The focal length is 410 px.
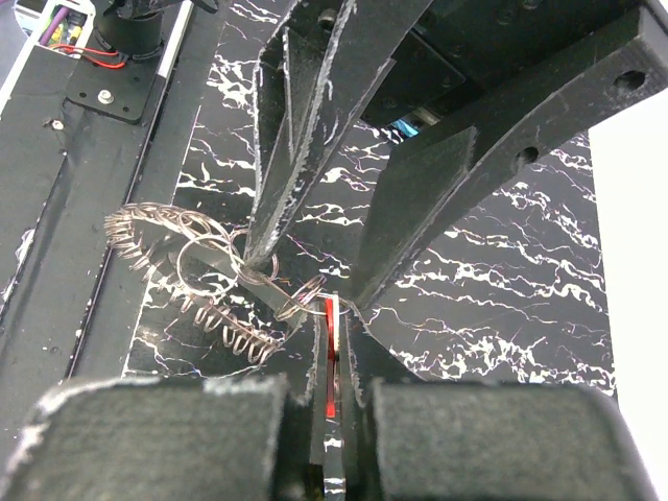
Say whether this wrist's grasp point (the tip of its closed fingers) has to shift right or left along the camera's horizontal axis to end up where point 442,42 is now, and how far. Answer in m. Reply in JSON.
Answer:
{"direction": "right", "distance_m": 0.035}

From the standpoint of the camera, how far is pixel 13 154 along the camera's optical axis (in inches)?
14.68

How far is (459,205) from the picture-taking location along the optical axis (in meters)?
0.138

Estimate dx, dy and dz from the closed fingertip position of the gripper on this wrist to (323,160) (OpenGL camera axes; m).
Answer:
(-0.003, 0.047, 0.031)

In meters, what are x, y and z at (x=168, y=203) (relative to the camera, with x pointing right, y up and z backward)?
(-0.179, 0.055, -0.429)

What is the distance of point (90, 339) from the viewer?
1.206 ft

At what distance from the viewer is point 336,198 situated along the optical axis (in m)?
0.514

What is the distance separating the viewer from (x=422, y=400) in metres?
0.033

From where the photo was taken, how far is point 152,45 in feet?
1.430

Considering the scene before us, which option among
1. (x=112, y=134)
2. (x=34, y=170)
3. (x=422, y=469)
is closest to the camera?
(x=422, y=469)

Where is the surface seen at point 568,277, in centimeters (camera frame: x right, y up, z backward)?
(37.7, -3.6, -66.4)

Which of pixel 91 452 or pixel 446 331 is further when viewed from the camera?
pixel 446 331

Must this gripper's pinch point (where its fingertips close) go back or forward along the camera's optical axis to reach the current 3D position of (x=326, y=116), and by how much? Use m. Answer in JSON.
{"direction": "back", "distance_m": 0.038}

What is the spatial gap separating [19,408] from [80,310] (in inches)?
3.45

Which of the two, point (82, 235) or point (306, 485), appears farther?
point (82, 235)

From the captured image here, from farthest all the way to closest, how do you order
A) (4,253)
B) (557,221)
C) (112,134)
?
(557,221)
(112,134)
(4,253)

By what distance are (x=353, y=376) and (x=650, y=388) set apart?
2.366ft

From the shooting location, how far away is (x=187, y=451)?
0.100ft

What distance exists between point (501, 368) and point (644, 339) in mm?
265

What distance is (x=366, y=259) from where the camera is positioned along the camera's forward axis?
0.159m

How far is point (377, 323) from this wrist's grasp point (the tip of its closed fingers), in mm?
352

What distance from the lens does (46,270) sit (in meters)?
0.361

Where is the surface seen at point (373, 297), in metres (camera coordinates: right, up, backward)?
(0.013, -0.016, -0.150)

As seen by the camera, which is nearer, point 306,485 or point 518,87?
point 306,485

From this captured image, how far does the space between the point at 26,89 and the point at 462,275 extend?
1.778ft

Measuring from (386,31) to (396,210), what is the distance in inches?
2.64

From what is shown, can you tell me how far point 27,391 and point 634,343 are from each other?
0.788 meters
